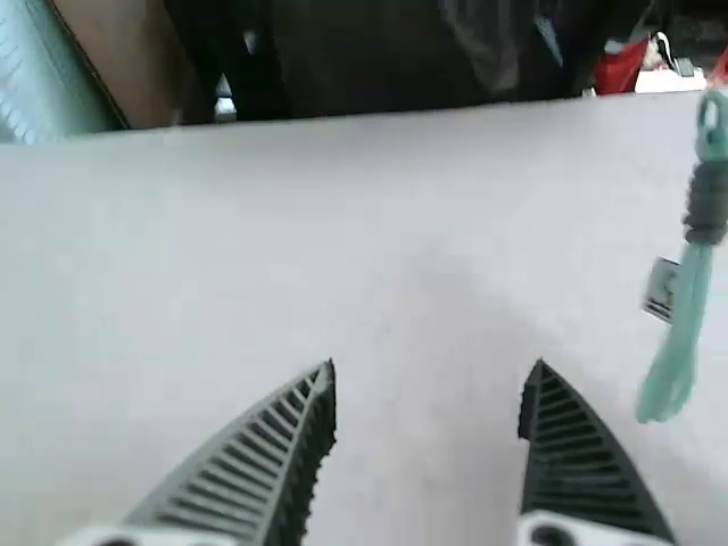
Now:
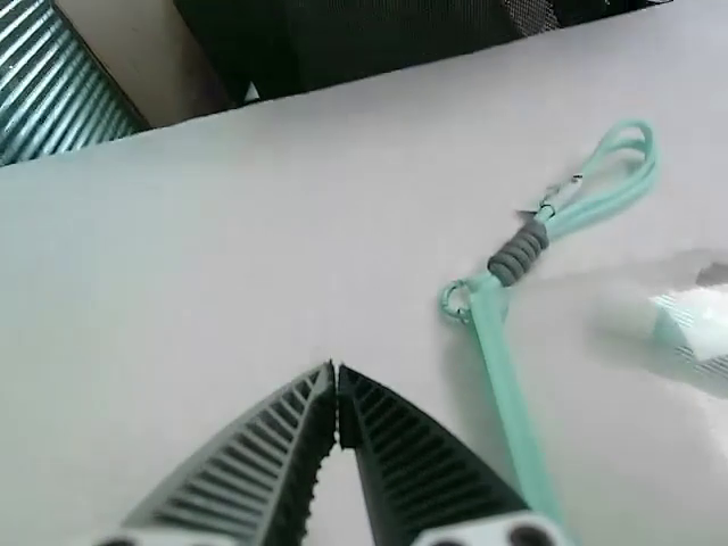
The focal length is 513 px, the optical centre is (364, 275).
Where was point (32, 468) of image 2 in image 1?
[50, 480]
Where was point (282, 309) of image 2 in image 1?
[270, 362]
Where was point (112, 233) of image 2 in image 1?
[116, 272]
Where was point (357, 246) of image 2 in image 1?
[334, 314]
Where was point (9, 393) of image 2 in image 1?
[24, 412]
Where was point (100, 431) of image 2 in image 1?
[112, 453]
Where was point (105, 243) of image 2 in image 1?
[110, 281]
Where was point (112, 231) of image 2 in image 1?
[116, 270]
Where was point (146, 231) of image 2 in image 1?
[149, 275]
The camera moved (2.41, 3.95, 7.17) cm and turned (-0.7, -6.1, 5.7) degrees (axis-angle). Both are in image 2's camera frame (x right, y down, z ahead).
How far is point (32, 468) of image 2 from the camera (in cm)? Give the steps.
In image 1: (50, 480)
Lens distortion: small
Corrected for the turn = (50, 480) rotated by (0.7, 6.1, -5.7) degrees = (142, 488)
Parallax in x = 142 - 32 = 110 px
Pixels from centre = 142 - 364 = -222 px
Depth = (focal length * move right - pixels from centre * move ahead) / parallax = (513 * 2.41 - (-222) * 7.17) / 110 = (1236.33 - (-1591.74)) / 110 = 2828.07 / 110 = 25.7 cm
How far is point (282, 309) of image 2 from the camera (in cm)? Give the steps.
In image 1: (270, 362)
Lens distortion: small
Corrected for the turn = (270, 362) rotated by (0.7, 6.1, -5.7) degrees = (334, 361)
Parallax in x = 334 - 282 = 52 px
Pixels from centre = 334 - 364 = -30 px
Depth = (focal length * move right - pixels from centre * move ahead) / parallax = (513 * 2.41 - (-30) * 7.17) / 52 = (1236.33 - (-215.1)) / 52 = 1451.43 / 52 = 27.9 cm
